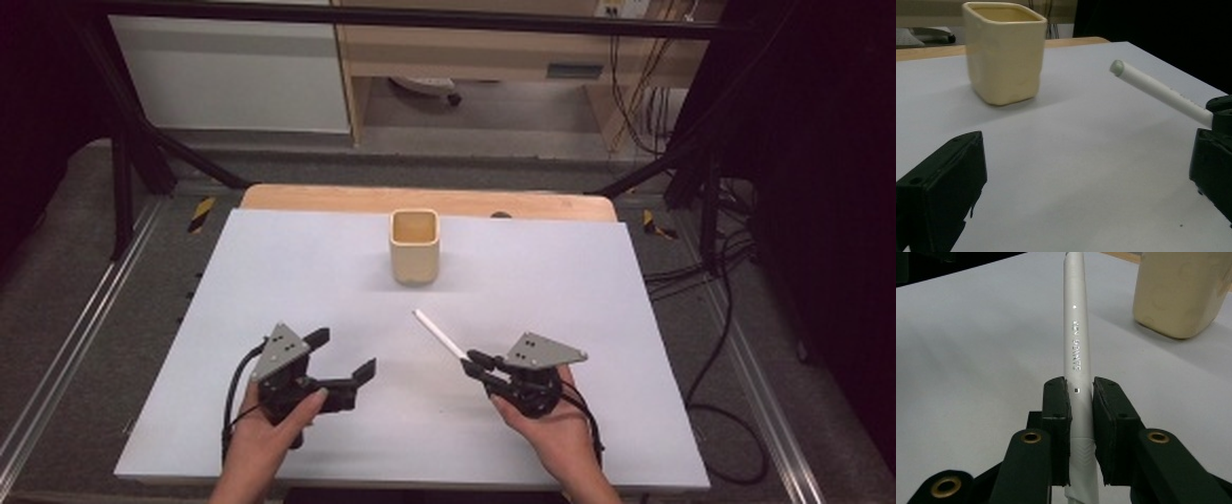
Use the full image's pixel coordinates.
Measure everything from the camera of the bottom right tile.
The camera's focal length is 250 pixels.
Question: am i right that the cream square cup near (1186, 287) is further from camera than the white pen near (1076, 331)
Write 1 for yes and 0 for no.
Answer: 1

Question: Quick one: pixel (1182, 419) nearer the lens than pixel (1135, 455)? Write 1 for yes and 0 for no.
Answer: 0

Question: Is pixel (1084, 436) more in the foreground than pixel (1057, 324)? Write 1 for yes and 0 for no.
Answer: 1

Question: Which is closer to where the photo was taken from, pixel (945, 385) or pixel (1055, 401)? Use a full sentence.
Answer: The nearer to the camera, of pixel (945, 385) and pixel (1055, 401), is pixel (1055, 401).

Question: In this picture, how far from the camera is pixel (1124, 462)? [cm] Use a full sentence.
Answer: From where the picture was taken, pixel (1124, 462) is about 7.4 centimeters away.

